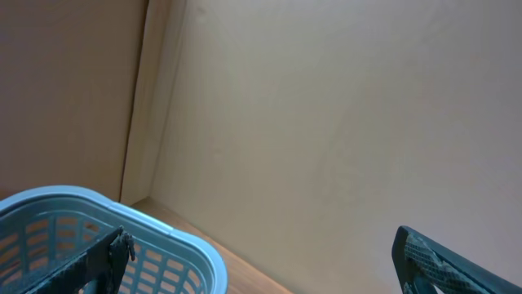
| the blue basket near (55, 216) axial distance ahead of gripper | 223 mm. |
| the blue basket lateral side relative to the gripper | Left. |
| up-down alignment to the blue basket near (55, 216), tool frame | 182 mm down. |
